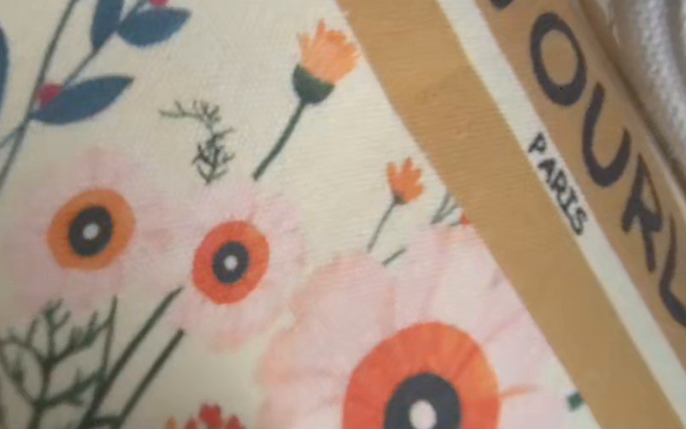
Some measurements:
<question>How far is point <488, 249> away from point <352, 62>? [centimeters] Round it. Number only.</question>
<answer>4</answer>
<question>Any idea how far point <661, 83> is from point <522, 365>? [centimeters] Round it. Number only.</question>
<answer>8</answer>
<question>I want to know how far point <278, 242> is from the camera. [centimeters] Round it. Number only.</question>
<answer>10</answer>
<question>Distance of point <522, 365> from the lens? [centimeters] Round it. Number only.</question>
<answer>13</answer>
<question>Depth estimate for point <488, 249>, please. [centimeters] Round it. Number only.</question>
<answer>12</answer>
